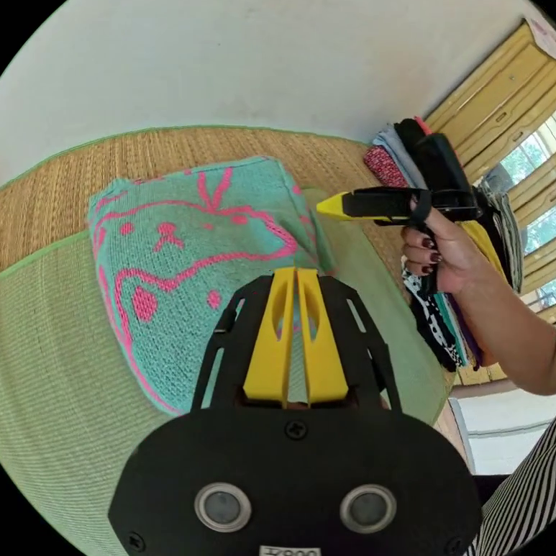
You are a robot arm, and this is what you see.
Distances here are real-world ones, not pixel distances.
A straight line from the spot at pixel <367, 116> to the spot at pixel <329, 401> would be 92.0 centimetres long.
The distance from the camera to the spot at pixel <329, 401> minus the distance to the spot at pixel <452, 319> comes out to -30.6 centimetres.
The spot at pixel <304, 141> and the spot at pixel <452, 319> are 65.2 centimetres apart.
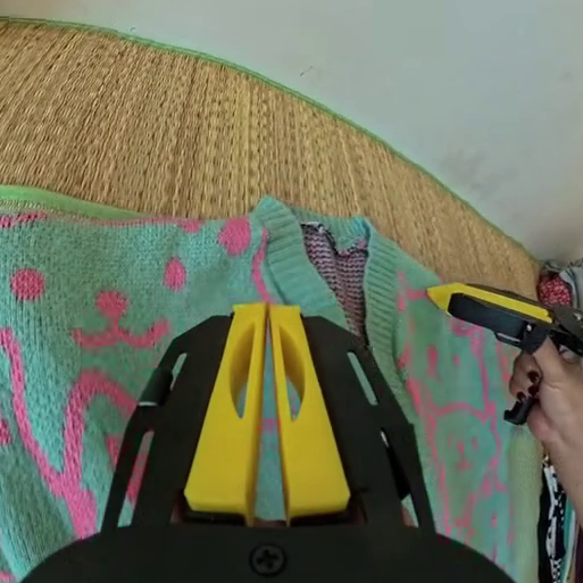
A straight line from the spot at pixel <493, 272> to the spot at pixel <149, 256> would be 63.7 centimetres long.
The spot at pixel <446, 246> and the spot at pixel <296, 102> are 29.9 centimetres apart.
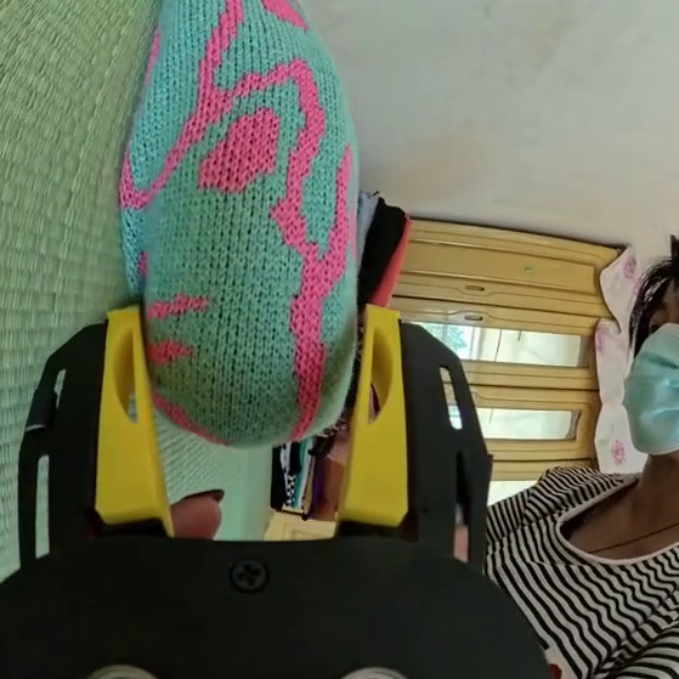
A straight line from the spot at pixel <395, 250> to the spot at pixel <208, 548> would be 79.3 centimetres long.
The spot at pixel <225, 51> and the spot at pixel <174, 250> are 6.4 centimetres apart.
